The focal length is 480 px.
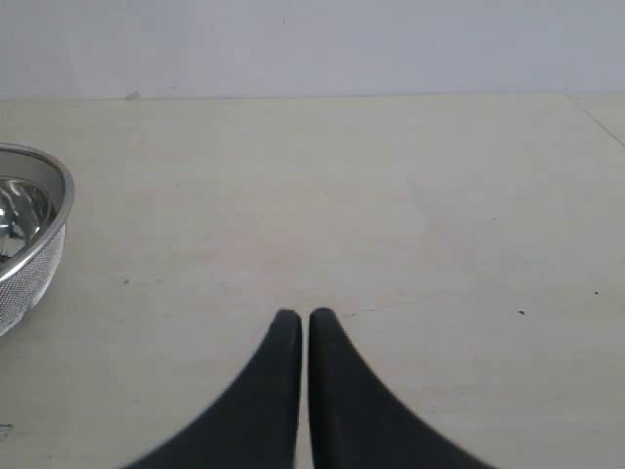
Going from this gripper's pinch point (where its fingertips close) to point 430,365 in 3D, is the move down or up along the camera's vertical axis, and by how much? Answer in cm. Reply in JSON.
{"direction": "down", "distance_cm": 6.2}

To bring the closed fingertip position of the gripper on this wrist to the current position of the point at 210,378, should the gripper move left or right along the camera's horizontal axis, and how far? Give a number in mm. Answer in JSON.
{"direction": "left", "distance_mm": 61}

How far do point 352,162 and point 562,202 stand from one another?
0.20 meters

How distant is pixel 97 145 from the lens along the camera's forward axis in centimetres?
54.5

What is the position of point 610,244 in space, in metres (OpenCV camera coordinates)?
(0.247, 0.024, 0.400)

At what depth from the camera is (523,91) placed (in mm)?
670

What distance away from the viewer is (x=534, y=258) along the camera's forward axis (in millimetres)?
386

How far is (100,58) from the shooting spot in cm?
61.6

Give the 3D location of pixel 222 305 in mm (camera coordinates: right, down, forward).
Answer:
(-63, 64, 343)

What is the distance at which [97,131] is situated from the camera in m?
0.58

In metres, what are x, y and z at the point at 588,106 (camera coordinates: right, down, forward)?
(0.363, -0.142, 0.637)

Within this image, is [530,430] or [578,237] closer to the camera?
[530,430]

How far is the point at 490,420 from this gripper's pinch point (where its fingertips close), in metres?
0.20

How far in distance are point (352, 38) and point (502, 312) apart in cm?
41.1

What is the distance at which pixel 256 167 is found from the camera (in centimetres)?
50.7

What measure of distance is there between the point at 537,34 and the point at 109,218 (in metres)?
0.56

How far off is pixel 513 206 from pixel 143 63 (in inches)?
18.78

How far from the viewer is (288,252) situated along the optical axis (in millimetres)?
391

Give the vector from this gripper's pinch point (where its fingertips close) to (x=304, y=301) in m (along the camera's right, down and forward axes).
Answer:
(-0.005, 0.030, 0.226)

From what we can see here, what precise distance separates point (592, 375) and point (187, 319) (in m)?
0.26

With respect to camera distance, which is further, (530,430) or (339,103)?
(339,103)

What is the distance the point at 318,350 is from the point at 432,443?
0.03 metres

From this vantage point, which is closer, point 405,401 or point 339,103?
point 405,401

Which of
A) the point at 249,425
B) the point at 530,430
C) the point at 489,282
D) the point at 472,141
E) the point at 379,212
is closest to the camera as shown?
the point at 249,425

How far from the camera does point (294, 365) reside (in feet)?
0.29

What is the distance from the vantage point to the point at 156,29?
59.8 cm

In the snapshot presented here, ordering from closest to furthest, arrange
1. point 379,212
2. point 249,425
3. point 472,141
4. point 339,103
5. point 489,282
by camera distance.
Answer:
1. point 249,425
2. point 489,282
3. point 379,212
4. point 472,141
5. point 339,103
